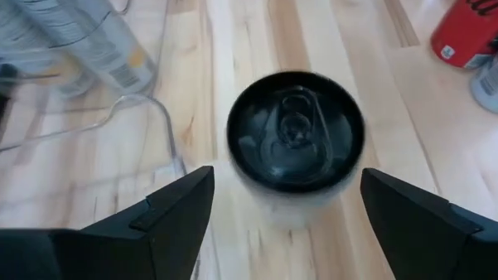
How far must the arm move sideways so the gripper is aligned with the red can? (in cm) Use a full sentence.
The lateral move that lines the hand up with the red can is 18.2 cm right.
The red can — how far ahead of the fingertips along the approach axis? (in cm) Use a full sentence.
The forward distance from the fingertips along the tool axis to the red can is 15.6 cm.
